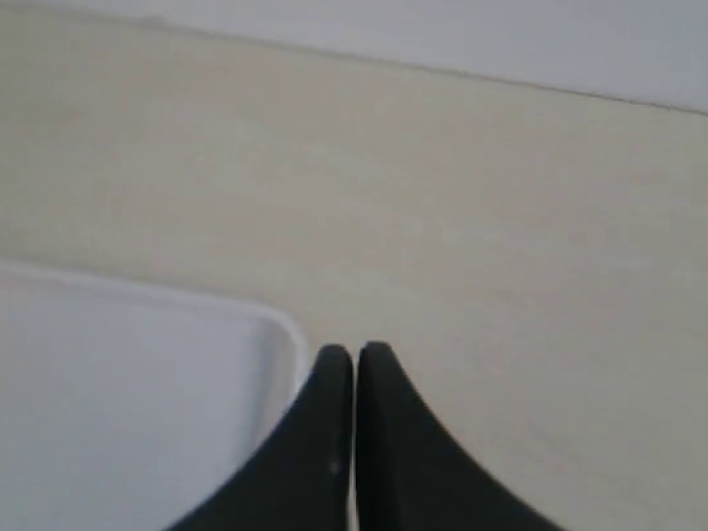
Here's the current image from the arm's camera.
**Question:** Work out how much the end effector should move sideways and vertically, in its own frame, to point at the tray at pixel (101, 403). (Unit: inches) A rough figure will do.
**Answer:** Left: 5 in, down: 5 in

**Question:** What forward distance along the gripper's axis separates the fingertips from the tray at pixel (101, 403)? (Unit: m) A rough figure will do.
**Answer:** 0.18 m

